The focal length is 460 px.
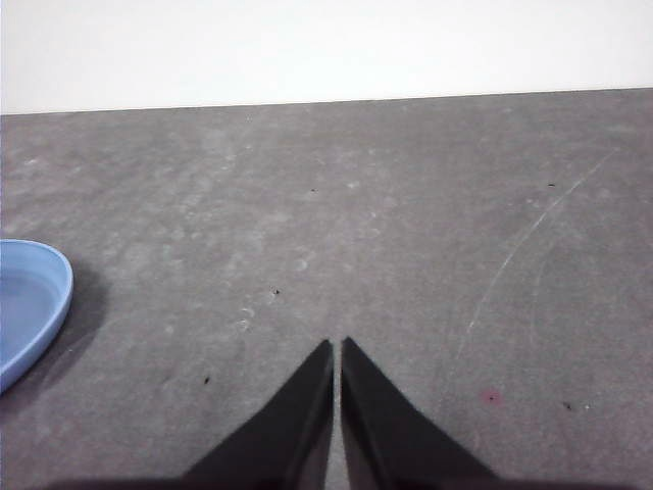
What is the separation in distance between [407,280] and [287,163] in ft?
0.824

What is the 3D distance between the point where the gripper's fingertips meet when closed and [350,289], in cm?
20.7

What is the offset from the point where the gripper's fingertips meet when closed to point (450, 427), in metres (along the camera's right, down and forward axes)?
(0.057, 0.063, 0.109)

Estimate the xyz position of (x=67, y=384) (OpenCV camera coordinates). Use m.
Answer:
(-0.158, 0.084, 0.274)

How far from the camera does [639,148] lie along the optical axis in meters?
0.490

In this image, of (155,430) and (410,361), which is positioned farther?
(410,361)

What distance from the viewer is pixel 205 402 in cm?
25.5

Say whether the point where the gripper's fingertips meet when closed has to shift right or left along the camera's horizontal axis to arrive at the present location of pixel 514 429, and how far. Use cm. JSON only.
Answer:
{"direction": "right", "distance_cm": 8.8}

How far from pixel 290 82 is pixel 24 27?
41.2cm

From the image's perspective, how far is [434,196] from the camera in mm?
436

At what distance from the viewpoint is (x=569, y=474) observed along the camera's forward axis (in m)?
0.208

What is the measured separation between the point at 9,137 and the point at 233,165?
0.395 meters

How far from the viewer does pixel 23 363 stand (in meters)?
0.262

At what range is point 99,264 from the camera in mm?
380

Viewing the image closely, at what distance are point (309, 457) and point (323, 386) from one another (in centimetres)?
1.6

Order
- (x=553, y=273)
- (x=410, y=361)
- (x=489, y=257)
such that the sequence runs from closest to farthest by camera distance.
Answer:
(x=410, y=361)
(x=553, y=273)
(x=489, y=257)

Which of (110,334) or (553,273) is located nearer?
(110,334)

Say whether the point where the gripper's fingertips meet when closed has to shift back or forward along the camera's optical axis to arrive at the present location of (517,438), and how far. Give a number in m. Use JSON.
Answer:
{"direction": "forward", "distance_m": 0.102}

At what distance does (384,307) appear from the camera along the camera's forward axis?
310 mm

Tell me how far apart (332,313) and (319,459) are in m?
0.213

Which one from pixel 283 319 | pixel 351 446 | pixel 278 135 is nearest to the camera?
pixel 351 446

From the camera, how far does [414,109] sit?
2.141 feet

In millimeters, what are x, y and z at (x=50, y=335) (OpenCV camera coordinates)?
(-173, 56, 281)

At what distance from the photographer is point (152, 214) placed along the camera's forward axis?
44.7 cm

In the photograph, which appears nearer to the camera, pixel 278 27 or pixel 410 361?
pixel 410 361

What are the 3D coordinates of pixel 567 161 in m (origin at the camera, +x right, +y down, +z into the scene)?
(0.240, -0.084, 0.477)

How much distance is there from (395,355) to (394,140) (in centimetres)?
34.8
